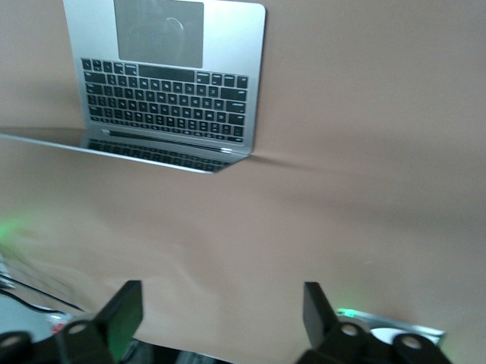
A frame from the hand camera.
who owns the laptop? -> can't tell from the photo
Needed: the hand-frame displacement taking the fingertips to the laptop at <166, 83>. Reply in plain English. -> 107 millimetres left, 179 millimetres up and 312 millimetres forward, relative to the hand.
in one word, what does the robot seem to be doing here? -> reaching
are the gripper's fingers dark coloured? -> yes, they're black
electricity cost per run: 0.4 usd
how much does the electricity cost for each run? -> it costs 0.4 usd per run.
